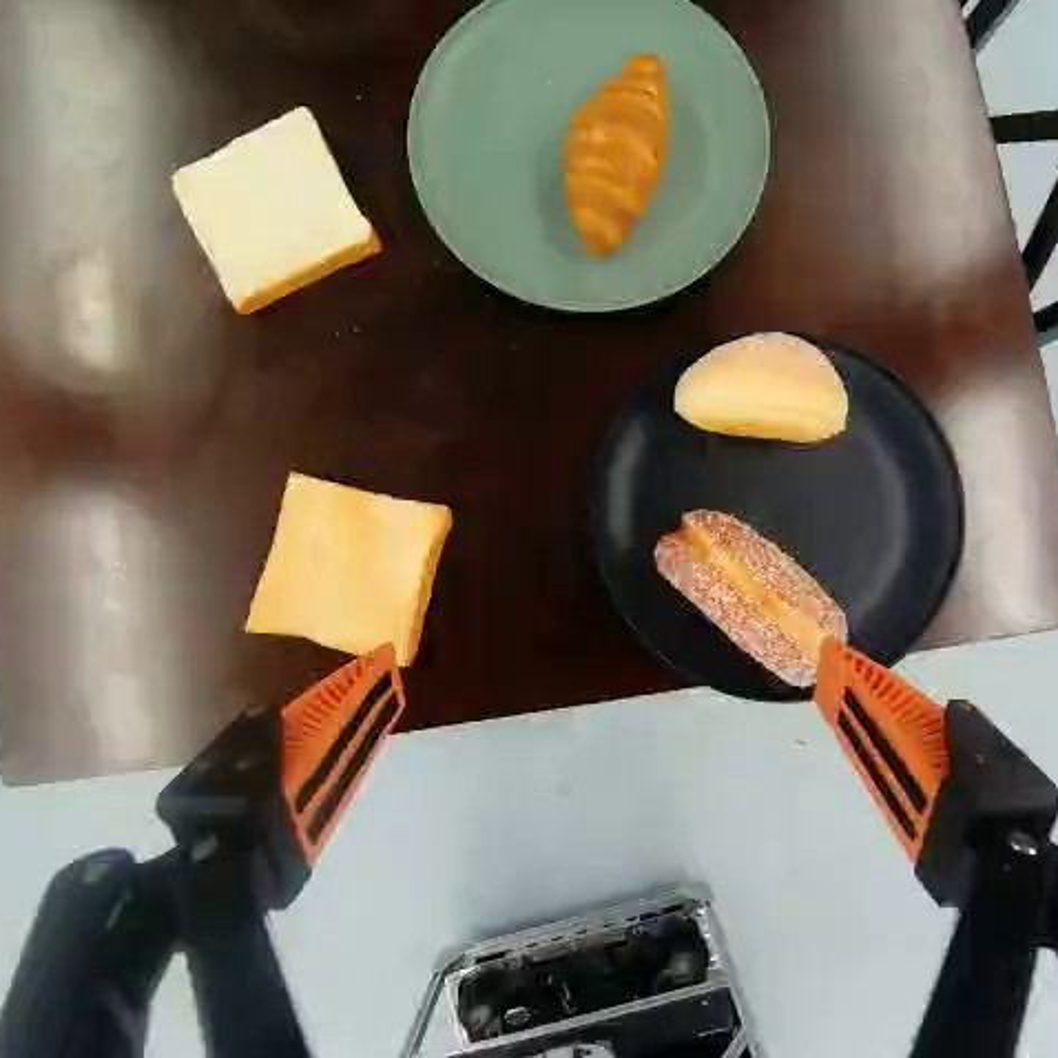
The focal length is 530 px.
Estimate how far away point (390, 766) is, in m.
1.075
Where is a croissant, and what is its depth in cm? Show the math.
Position in the image: (618, 156)
Opposite edges: (614, 76), (614, 251)
Apparent size = 251 − 76 = 175 px
Actual size ≈ 11.2 cm
Depth = focal length × actual size ÷ apparent size = 530 × 11.2 ÷ 175 = 33.9 cm
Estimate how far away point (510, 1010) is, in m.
1.012
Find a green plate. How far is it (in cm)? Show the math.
Position in the image: (459, 204)
Opposite edges: (408, 154), (769, 154)
Apparent size = 769 − 408 = 361 px
Actual size ≈ 25.8 cm
Depth = focal length × actual size ÷ apparent size = 530 × 25.8 ÷ 361 = 37.9 cm
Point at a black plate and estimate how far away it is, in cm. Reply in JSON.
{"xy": [631, 527], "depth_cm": 37.4}
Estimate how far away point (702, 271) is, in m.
0.370
